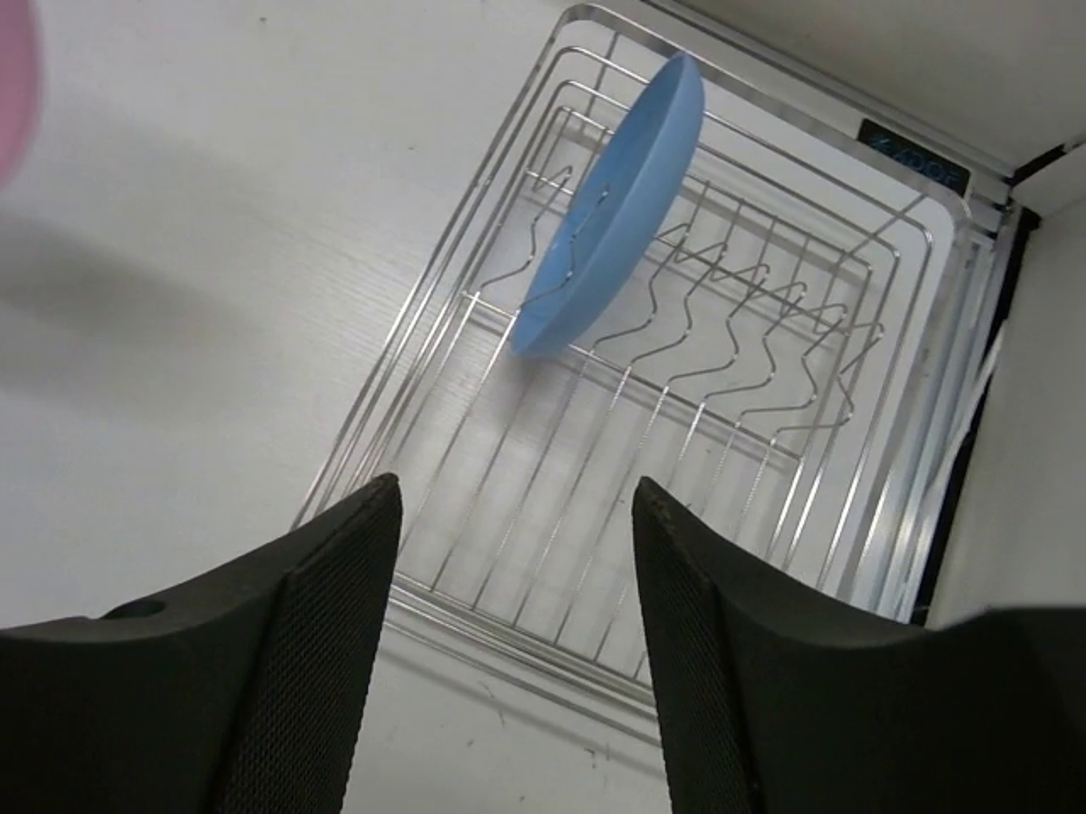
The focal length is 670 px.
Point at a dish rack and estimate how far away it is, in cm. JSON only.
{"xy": [767, 287], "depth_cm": 52.8}
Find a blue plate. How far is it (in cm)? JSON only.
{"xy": [623, 216], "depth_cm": 31.3}
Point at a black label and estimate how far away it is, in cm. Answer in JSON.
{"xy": [913, 156], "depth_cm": 57.5}
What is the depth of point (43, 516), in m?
0.433
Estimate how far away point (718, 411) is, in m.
0.509
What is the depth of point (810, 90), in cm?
56.8
